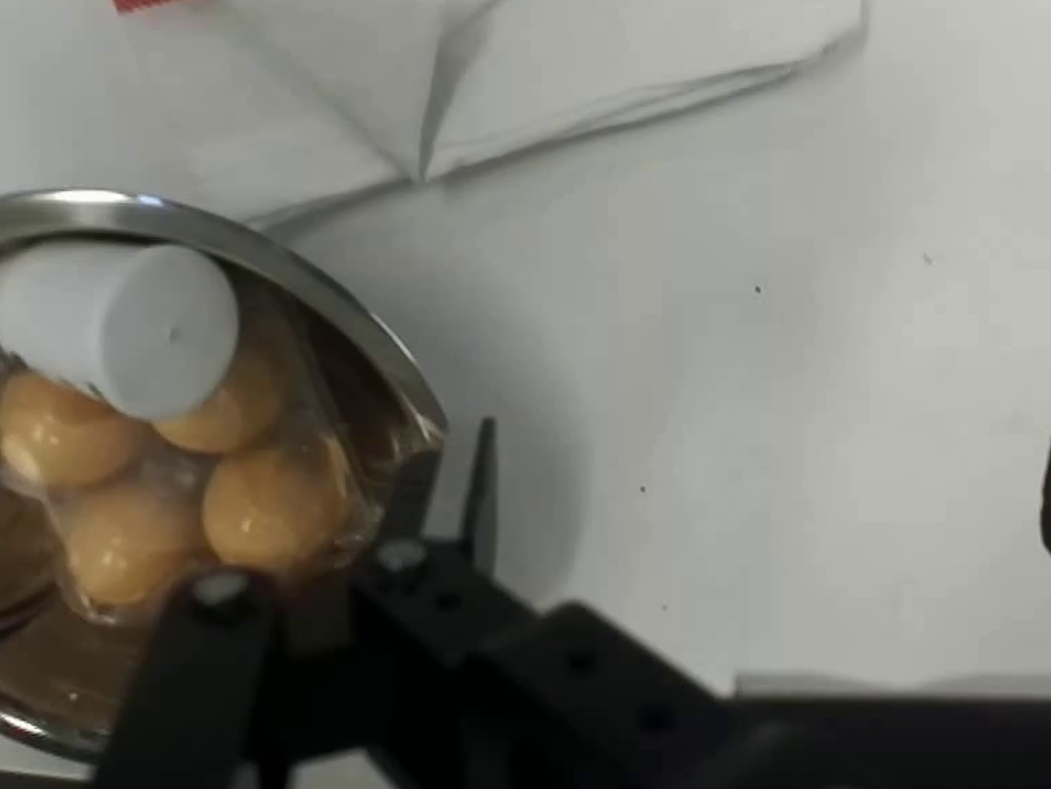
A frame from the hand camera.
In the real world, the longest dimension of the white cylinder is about 6 cm.
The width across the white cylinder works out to 4 cm.
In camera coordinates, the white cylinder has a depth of 26 cm.
